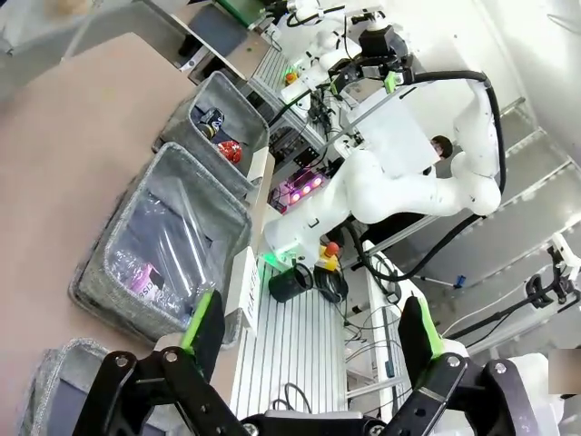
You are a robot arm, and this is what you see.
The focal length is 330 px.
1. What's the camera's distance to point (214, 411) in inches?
2.8 inches
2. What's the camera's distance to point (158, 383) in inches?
3.4 inches
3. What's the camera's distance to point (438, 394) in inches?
2.9 inches
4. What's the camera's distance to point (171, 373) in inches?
3.3 inches
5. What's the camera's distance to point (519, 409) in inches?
2.5 inches
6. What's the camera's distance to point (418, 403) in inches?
2.8 inches
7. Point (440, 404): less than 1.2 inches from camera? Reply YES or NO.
NO
